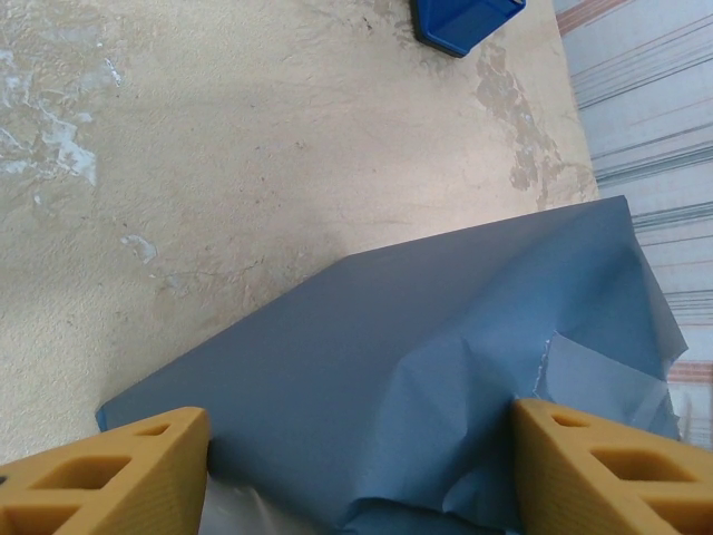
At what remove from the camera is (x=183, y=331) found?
0.636 feet

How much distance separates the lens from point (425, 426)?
7.7 centimetres

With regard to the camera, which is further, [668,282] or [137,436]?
[668,282]

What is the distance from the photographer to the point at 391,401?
0.256 ft

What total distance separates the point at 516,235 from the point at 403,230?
0.16 m

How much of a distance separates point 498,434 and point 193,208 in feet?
0.55

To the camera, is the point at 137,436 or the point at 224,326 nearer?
the point at 137,436

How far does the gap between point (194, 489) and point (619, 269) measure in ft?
0.43

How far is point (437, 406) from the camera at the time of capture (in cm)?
8.0

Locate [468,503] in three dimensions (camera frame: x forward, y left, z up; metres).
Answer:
(0.078, -0.021, -0.043)

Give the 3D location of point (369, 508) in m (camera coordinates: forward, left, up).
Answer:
(0.066, -0.003, -0.038)

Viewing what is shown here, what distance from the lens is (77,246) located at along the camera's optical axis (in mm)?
171

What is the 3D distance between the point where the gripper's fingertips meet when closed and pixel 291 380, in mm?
20

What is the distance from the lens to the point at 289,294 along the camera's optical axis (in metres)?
0.22

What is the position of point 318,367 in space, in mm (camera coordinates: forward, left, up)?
(105, 8, -25)

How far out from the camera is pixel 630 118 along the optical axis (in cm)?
57.9

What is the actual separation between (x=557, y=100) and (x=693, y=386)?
1.496 feet

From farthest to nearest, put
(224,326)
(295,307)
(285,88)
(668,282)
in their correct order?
(668,282) → (285,88) → (224,326) → (295,307)

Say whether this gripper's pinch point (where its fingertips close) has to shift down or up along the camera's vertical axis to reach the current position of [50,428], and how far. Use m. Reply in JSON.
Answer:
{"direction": "down", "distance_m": 0.026}

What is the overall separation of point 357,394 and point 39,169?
0.524 feet

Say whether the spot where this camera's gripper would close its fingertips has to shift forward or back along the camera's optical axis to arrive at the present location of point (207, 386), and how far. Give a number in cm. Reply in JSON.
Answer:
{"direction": "forward", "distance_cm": 3.4}

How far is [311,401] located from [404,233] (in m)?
0.22

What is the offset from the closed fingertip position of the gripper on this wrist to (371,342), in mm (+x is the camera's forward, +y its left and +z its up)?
(10, -4, 16)

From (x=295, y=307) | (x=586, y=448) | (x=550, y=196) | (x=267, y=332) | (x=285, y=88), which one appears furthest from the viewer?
(x=550, y=196)

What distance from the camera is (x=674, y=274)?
0.59 metres

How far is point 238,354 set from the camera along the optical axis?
14.6cm

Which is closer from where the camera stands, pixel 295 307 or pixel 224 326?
pixel 295 307
